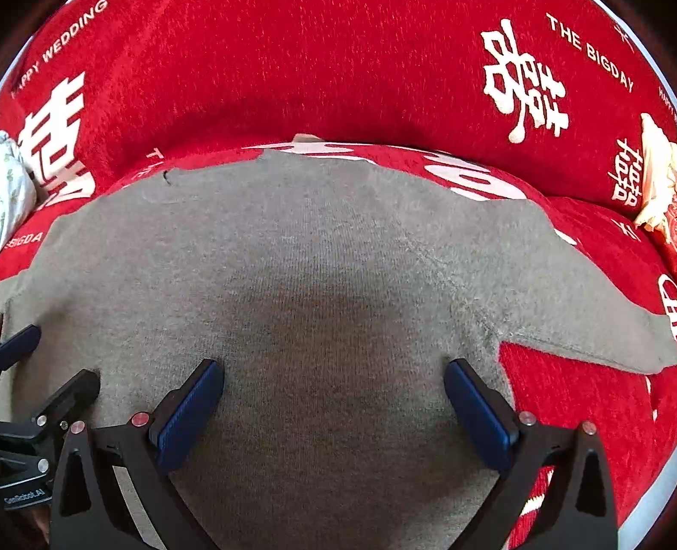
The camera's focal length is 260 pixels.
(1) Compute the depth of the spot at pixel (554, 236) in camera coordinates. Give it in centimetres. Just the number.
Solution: 17.6
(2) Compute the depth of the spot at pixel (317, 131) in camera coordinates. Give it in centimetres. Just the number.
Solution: 31.3
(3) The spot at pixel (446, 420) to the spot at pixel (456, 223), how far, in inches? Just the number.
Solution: 5.4
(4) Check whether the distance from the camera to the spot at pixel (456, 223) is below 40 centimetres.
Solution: yes
